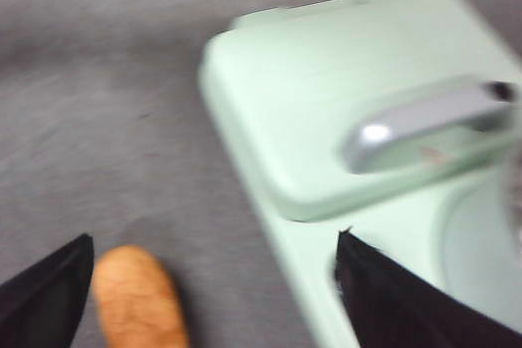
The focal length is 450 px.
(1) If the picture were mirrored top-to-bottom, would the potato at column 141, row 318 then sit nearer the bottom edge than the lid at column 300, row 77?
Solution: no
(2) From the camera's point of view, which way should the gripper move to get away from the lid at column 300, row 77, left or right?
Solution: left
(3) If a reach ended at the lid at column 300, row 77 instead of the potato at column 141, row 318, which way must the arm go to fix it, left or right?
Solution: left
(4) If the image is read out row by row starting from the top, is the potato at column 141, row 318 reached after the lid at column 300, row 77?
Solution: yes
